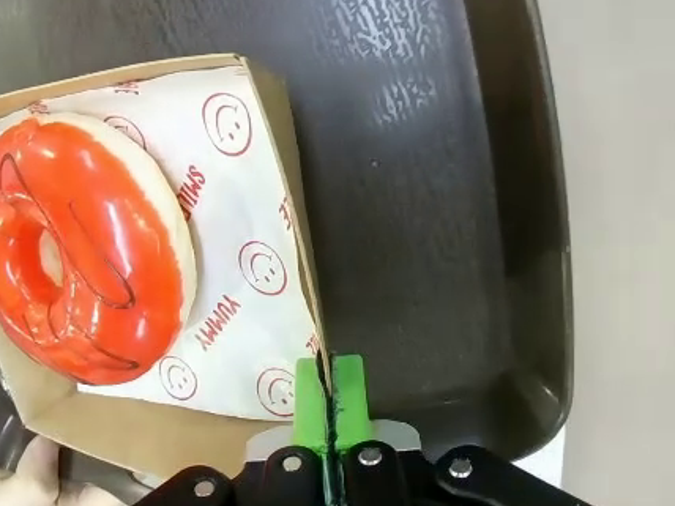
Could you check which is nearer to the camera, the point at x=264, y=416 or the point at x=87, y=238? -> point at x=87, y=238
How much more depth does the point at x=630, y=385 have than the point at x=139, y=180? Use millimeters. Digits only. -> 299
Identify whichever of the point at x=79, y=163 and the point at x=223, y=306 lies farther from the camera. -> point at x=223, y=306
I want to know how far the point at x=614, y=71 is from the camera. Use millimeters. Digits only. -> 372
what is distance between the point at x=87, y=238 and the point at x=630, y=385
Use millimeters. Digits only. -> 456
